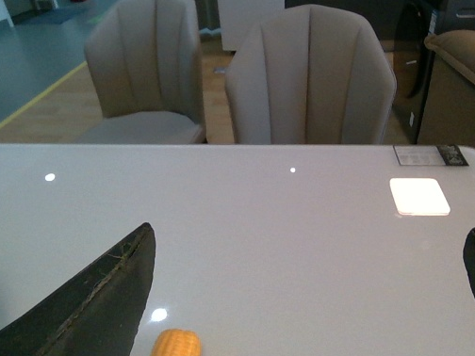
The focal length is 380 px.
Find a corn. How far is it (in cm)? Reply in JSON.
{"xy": [171, 354], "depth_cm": 37.1}
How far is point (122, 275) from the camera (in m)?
0.08
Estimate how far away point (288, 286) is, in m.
0.51
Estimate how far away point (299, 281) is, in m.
0.52
